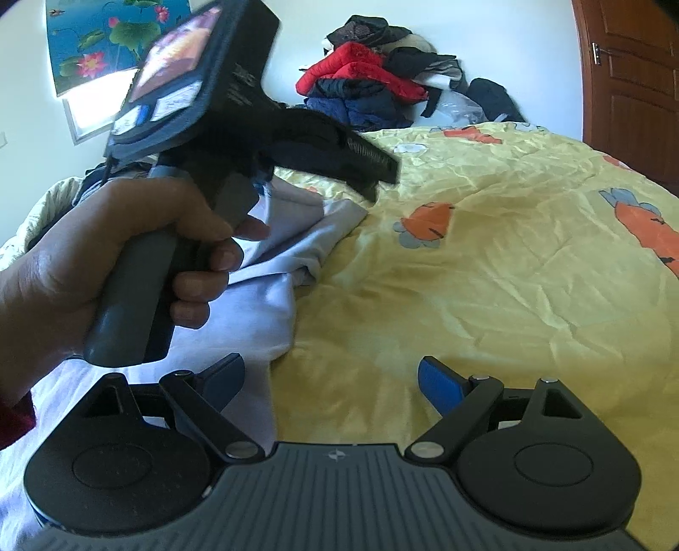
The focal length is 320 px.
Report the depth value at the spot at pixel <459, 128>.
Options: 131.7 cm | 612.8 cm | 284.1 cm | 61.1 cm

61.1 cm

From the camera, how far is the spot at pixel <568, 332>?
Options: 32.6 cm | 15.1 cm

15.1 cm

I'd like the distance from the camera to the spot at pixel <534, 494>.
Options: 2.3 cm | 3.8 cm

3.8 cm

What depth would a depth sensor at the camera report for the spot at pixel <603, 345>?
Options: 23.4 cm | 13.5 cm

13.5 cm

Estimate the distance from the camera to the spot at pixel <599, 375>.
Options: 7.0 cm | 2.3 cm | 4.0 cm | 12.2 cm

12.2 cm

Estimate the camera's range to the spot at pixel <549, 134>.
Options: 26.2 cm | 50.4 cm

50.4 cm

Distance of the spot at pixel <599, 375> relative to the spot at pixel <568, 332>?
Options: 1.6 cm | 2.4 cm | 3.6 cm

3.6 cm

